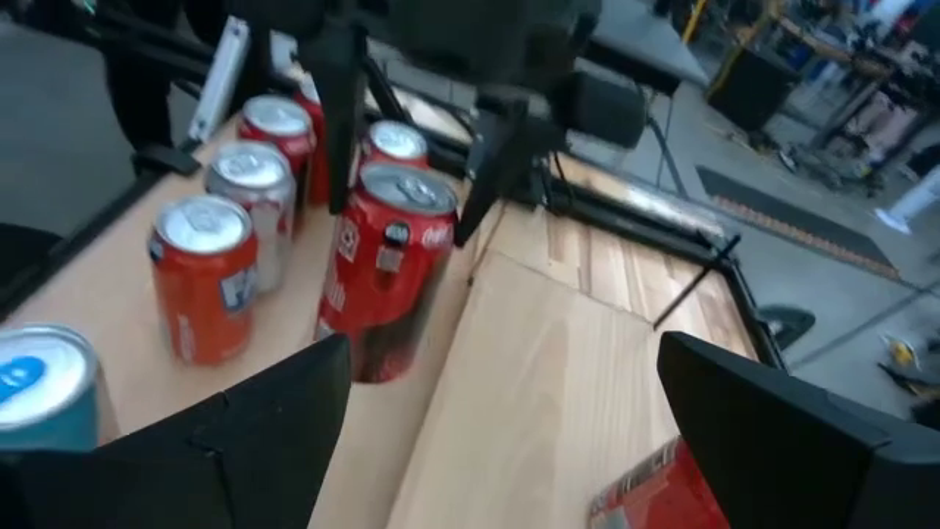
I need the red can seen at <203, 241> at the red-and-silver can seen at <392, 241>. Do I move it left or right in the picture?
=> right
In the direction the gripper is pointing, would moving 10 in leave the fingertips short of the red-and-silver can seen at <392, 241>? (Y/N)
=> N
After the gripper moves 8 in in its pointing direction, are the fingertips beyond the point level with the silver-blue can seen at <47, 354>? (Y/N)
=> Y
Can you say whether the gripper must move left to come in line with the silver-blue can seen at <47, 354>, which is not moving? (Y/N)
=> Y
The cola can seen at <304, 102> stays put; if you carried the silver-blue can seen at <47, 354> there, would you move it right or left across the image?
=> right
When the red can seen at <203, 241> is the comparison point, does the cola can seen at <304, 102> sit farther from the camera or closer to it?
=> farther
